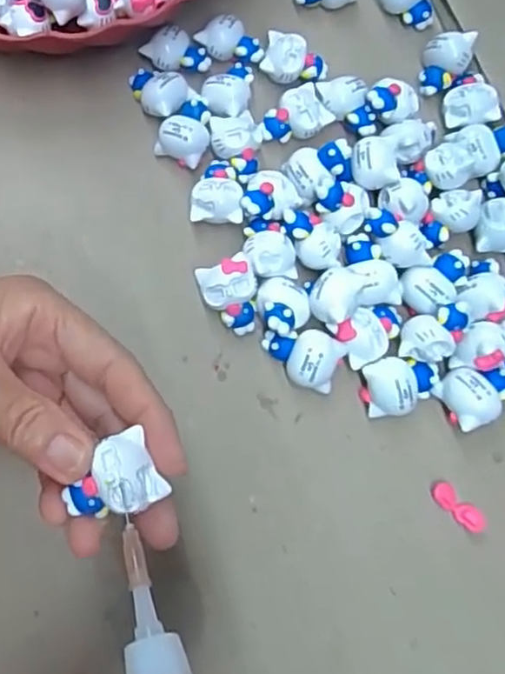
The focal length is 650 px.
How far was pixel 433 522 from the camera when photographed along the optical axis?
1.038 feet

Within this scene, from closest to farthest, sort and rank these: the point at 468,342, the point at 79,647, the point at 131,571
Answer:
the point at 131,571
the point at 79,647
the point at 468,342

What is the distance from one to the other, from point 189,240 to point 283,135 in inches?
2.88

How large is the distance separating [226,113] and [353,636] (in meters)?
0.239

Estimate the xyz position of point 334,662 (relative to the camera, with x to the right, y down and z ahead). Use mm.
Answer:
(30, 131, 300)

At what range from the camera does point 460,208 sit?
31.8 centimetres

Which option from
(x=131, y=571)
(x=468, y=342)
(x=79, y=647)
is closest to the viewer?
(x=131, y=571)

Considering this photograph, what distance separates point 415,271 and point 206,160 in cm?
11.2

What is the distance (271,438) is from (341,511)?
42 mm

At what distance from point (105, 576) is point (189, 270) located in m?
0.140

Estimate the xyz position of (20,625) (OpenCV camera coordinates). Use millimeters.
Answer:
(-99, 120, 279)

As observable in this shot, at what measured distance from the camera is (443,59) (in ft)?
1.110

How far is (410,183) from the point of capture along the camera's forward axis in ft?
1.044

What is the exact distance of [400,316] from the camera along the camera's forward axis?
32.2 cm

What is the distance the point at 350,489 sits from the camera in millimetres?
314

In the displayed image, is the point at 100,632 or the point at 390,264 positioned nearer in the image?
the point at 100,632

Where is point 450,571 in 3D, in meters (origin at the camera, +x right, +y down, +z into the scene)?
(0.081, 0.097, 0.315)

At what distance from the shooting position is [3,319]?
0.222 meters

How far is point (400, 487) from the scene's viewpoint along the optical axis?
0.317m

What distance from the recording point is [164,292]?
30.9cm

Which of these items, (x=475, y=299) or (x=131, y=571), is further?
(x=475, y=299)

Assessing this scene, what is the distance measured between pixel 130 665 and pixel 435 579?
17.1 cm
